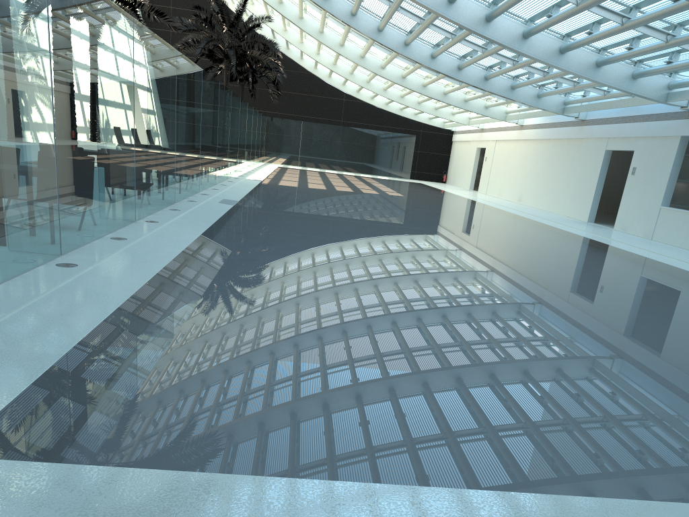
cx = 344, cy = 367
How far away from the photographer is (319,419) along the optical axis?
10.5ft

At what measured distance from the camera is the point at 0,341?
3.68 m

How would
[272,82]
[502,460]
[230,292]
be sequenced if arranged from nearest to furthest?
[502,460] < [230,292] < [272,82]

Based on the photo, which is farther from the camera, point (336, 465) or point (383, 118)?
point (383, 118)

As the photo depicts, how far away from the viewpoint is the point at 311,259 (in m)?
7.65

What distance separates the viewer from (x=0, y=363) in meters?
3.38

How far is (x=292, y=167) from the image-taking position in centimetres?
3511

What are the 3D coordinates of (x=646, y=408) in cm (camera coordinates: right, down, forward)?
(201, 27, 391)

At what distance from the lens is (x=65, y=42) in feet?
18.6

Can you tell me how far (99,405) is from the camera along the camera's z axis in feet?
10.0

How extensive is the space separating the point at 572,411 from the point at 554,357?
1.14 m

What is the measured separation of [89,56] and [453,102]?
21.9 metres

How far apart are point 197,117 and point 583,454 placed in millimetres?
12280

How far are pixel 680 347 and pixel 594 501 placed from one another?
357cm

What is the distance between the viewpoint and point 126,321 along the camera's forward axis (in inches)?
173

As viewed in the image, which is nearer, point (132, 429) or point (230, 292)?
point (132, 429)

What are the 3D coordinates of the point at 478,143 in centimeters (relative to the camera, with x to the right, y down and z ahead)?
(734, -1225, 3209)

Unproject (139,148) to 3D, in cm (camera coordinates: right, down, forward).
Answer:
(-298, -319, 853)

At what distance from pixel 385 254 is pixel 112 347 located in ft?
18.2

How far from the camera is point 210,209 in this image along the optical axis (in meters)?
11.3

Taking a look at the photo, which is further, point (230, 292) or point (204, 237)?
point (204, 237)

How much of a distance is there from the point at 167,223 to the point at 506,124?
23444 millimetres

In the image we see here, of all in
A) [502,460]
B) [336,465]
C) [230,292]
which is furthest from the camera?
[230,292]
